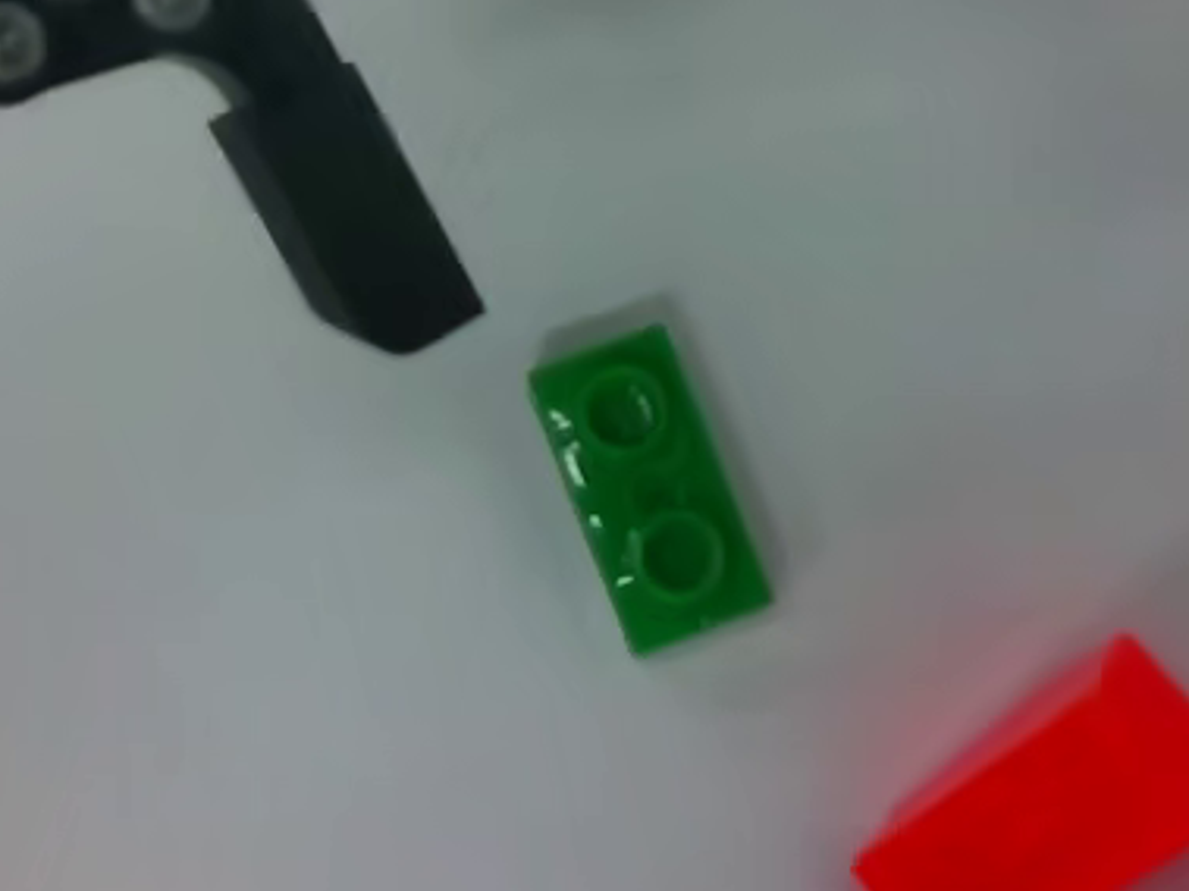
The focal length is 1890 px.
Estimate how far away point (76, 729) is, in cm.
20.2
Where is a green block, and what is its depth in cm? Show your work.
Location: (619, 412)
Edge pixels: (594, 349), (704, 629)
Size in the image = √((704 − 594)² + (629 − 349)²) = 301 px
Physical size ≈ 3.1 cm
Distance = focal length × physical size ÷ size in the image = 1890 × 3.1 ÷ 301 = 19.5 cm
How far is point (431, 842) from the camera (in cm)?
19.7
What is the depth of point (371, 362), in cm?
20.8
